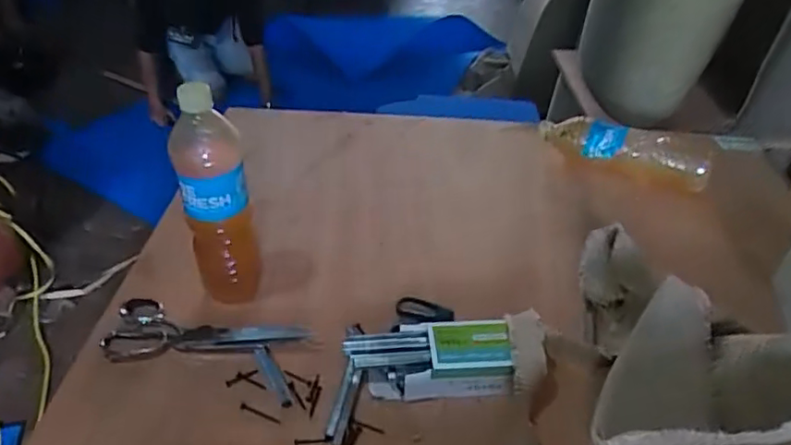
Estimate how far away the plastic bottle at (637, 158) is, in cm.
93.7
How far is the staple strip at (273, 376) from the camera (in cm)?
64.3
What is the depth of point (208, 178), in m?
0.631
